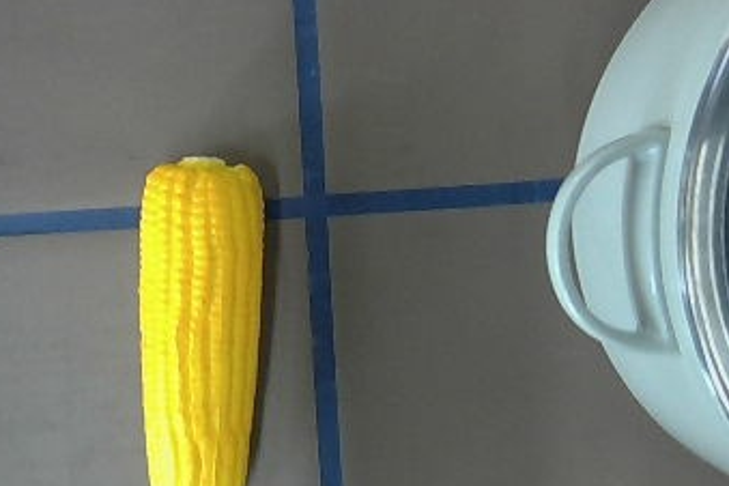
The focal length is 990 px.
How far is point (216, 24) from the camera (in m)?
0.429
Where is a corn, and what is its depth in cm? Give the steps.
Pixel: (205, 205)
Edges: (143, 370), (256, 370)
Size in pixels = 256 - 143 = 113 px
Real size ≈ 4.7 cm
Distance from the camera = focal length × real size / size in pixels = 990 × 4.7 / 113 = 41.2 cm
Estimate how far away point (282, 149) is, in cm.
43.6
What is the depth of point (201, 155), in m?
0.436
